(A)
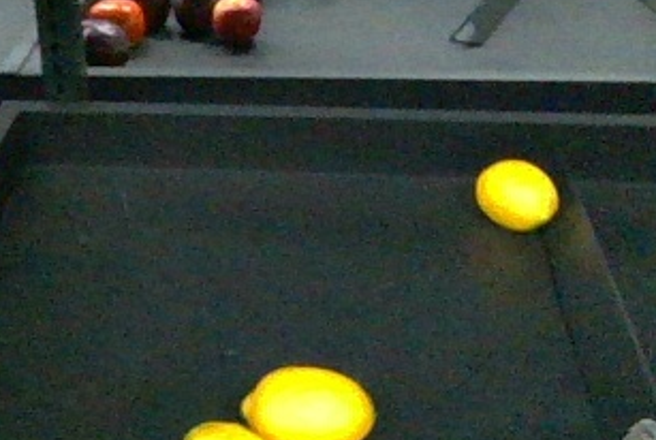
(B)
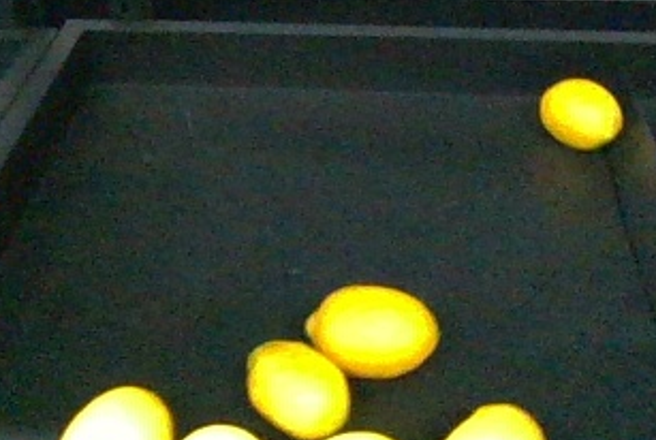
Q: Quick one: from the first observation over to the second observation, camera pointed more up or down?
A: Down
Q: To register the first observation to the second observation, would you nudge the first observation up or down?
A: Up
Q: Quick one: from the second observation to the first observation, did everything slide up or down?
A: Down
